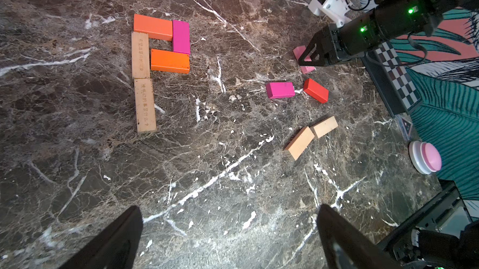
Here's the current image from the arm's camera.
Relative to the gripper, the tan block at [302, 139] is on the right.
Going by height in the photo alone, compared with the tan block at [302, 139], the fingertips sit lower.
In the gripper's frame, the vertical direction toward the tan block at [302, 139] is down.
